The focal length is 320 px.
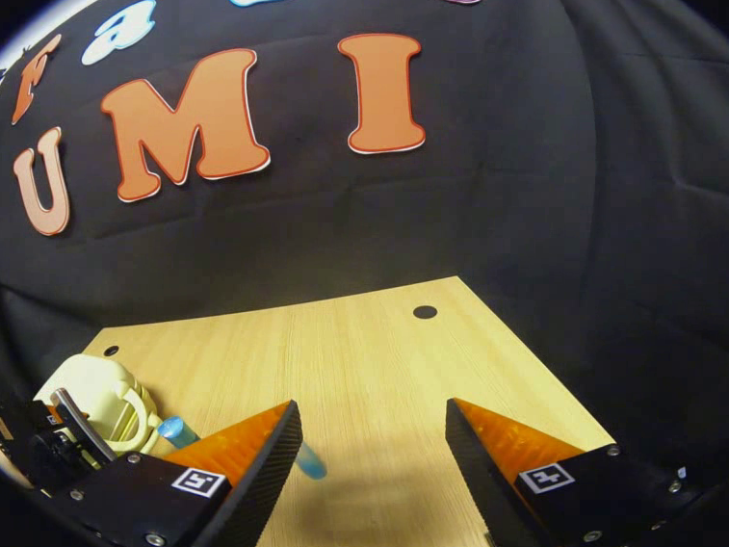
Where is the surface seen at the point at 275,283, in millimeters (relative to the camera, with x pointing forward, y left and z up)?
(656, 194, -26)

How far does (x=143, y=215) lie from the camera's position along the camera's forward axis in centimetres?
50.6

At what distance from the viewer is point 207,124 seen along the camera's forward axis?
449 mm

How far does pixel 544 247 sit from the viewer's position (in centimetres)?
66.5

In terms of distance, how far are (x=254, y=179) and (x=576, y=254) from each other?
716 mm

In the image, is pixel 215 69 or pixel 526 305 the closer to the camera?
pixel 215 69

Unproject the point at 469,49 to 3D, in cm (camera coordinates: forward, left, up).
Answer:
(45.4, -22.2, 53.3)

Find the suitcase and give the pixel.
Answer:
(99, 391)

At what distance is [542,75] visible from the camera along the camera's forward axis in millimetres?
463

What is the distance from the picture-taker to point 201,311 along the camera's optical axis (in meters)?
0.658

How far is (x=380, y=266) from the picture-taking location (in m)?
0.681

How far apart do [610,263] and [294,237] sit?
27.20 inches

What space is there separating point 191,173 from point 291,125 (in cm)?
21.6

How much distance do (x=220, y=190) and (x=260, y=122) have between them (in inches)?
6.43

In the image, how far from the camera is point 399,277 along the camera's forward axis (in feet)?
2.319

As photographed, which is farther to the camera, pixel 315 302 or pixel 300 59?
pixel 315 302

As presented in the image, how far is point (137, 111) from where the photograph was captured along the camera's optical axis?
390 mm

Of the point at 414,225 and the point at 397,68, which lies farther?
the point at 414,225
